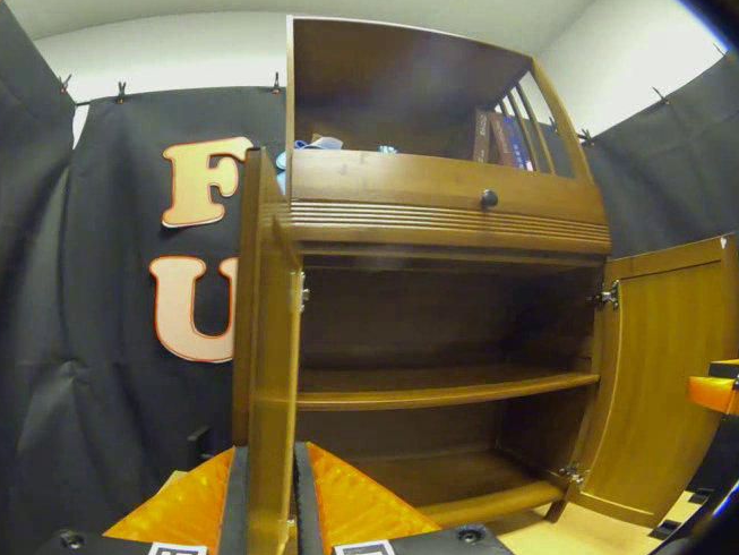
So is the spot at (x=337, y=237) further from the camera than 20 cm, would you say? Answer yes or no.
yes
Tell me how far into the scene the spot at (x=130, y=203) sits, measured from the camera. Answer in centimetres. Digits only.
91.2
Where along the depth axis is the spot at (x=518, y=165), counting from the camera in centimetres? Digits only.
80.9
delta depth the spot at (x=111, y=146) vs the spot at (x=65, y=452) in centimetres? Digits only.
31.5
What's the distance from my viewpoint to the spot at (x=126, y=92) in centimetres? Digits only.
98.8
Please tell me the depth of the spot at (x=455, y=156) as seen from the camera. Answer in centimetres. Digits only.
97.2
